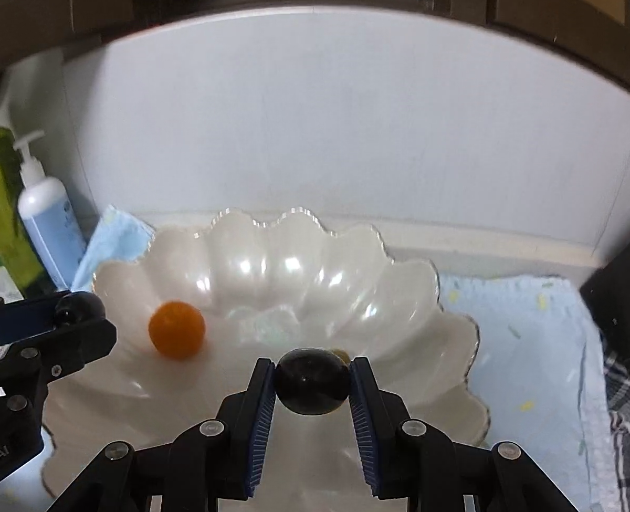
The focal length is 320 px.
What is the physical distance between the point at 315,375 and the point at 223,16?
10.18 inches

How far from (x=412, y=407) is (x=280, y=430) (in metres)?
0.09

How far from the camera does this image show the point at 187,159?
275 mm

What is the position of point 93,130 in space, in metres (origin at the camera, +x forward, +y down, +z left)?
(0.254, -0.132, 0.222)

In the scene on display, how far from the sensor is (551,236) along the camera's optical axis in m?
0.28

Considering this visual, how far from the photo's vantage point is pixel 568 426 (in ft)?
0.57

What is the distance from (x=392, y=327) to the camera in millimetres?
225

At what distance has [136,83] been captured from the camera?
0.747 feet

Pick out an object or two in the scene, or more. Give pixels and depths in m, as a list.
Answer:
- white scalloped bowl (265, 275): 0.282 m
- small orange fruit (177, 329): 0.219 m
- white pump bottle (44, 217): 0.239 m
- light blue cloth (532, 337): 0.238 m

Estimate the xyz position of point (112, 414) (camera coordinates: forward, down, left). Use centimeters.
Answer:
(17.1, 10.6, 14.0)

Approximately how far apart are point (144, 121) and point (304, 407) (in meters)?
0.28

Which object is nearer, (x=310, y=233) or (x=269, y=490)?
(x=269, y=490)

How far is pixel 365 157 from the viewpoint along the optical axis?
0.26 metres

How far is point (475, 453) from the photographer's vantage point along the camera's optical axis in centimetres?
6.7

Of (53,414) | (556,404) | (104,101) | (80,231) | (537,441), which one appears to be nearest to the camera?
(53,414)

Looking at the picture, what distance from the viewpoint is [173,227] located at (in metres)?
0.27

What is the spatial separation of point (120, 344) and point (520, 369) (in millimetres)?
327

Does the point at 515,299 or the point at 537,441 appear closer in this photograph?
the point at 537,441
